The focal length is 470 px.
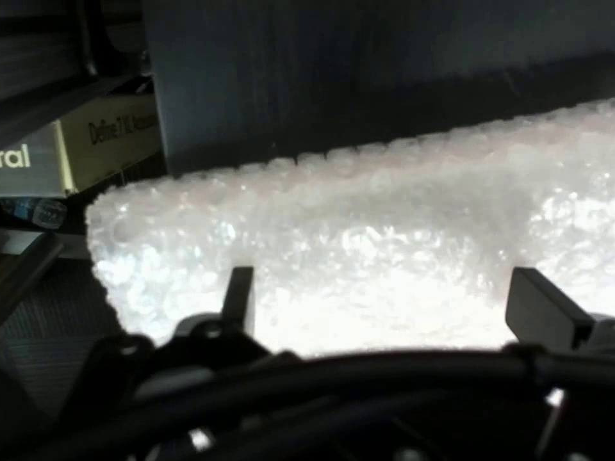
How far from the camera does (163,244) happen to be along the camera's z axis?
163 mm

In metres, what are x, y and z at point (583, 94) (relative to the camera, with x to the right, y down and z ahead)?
(0.107, -0.053, 0.186)

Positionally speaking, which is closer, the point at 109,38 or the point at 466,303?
the point at 466,303

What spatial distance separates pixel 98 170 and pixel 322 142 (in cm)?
18.7

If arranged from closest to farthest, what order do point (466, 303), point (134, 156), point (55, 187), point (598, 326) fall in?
point (598, 326) < point (466, 303) < point (55, 187) < point (134, 156)

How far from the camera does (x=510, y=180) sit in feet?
0.53

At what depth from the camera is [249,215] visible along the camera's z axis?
161 mm

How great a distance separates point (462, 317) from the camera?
18.5cm

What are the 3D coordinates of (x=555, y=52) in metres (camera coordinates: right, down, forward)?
(0.092, -0.066, 0.179)

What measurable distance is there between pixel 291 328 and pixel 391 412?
0.10 metres

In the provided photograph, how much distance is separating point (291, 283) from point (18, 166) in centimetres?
19.3

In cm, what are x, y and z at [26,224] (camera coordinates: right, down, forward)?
(-60.3, -1.3, 99.0)

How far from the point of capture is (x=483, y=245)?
6.64 inches

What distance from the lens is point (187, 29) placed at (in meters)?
0.17

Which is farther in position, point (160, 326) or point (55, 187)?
point (55, 187)

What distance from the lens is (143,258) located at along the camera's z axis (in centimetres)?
16.4

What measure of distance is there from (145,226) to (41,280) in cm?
110.7

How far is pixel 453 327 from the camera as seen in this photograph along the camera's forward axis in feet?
0.61

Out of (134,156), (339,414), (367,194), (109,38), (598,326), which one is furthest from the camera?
(134,156)

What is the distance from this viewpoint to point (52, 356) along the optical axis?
120.4 centimetres

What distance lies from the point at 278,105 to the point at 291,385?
0.405 feet

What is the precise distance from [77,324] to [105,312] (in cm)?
8.5

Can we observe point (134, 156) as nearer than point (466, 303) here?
No
